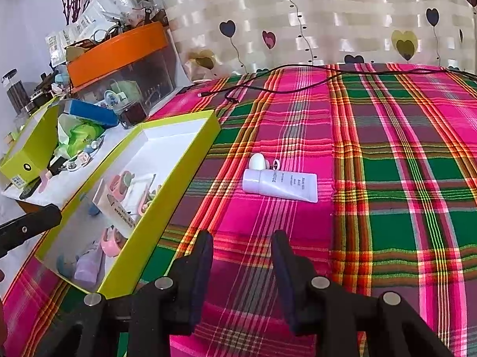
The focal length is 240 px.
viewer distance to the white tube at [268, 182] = 21.3 cm
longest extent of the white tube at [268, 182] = 6.9 cm
